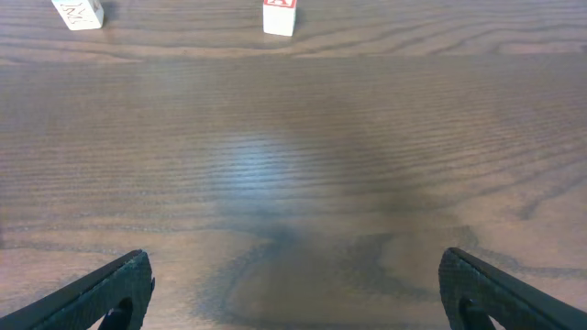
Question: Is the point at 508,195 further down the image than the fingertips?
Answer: No

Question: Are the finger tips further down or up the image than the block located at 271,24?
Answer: Down

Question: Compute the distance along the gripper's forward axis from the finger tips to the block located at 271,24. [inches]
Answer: About 10.1 in

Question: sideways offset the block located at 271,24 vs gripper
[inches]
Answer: Left by 0.8 in

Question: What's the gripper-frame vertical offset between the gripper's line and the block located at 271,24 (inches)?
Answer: Up by 2.9 in

